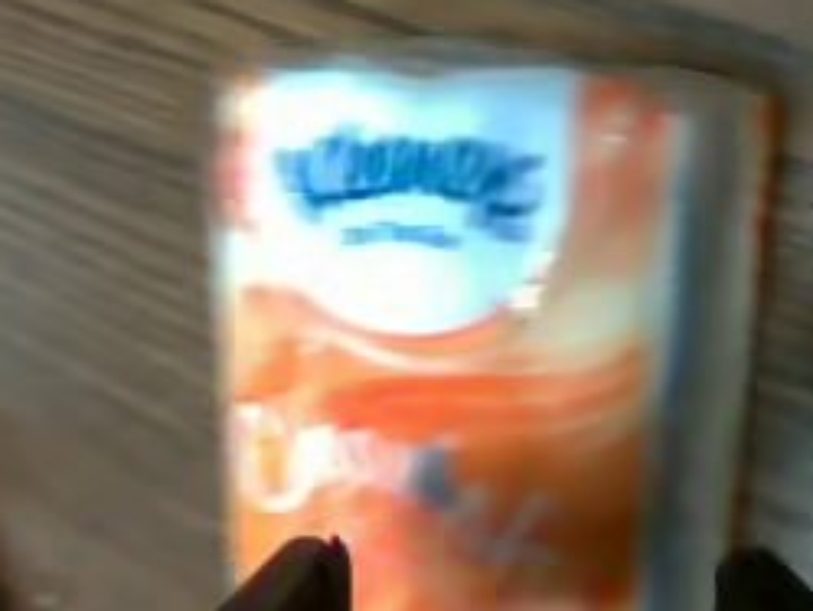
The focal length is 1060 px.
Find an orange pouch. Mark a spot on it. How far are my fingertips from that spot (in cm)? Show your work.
Where the fingertips would meet: at (537, 597), depth ≈ 9.5 cm
Orange pouch: at (488, 207), depth ≈ 9.6 cm
Forward = object depth - fingertip depth = 9.6 - 9.5 = 0.1 cm
Right of the fingertips ≈ -0.4 cm
Down from the fingertips ≈ -3.5 cm
Distance = √(forward² + right² + down²) = √(0.1² + (-0.4)² + (-3.5)²) = 3.5 cm
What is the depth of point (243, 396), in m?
0.115
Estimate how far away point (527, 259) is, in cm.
9.5
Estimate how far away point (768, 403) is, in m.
0.114
